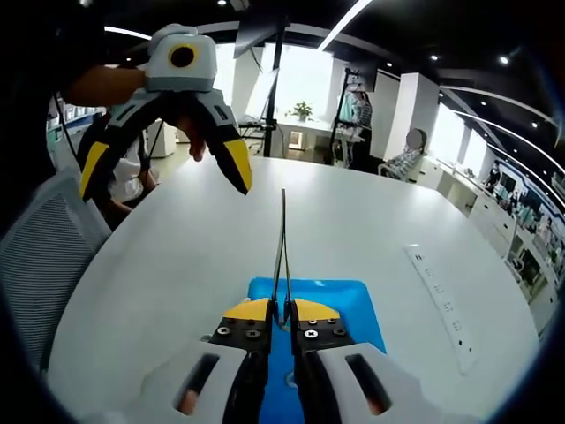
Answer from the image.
Check if pixel column 355, row 100 is closer to camera than pixel column 309, row 203. Reply YES or NO.
Answer: NO
Distance of pixel column 321, row 349 from the lens?
Answer: 0.058 m
pixel column 429, row 252 or pixel column 367, row 188 nearer to camera
Answer: Pixel column 429, row 252
Of the two, pixel column 252, row 290 and pixel column 307, row 247, which one is farther back?
Answer: Pixel column 307, row 247
What is the Euclidean distance between pixel column 307, row 247 and pixel column 367, row 188?
Answer: 0.378 m
Report the point-to-point distance between pixel column 252, row 290 and pixel column 355, row 100.
Answer: 1.871 m
